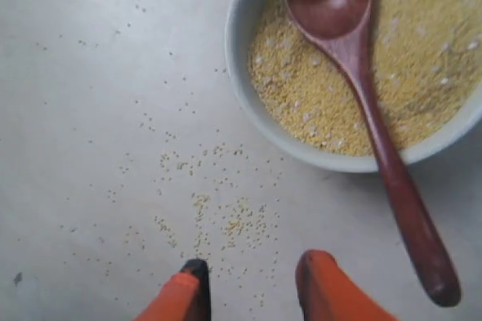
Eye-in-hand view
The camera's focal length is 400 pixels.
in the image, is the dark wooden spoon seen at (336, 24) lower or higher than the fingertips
higher
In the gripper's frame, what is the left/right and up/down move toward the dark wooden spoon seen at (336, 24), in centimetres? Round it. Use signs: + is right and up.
[+4, +8]
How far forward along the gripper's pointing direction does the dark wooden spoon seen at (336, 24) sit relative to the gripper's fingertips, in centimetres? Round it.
10
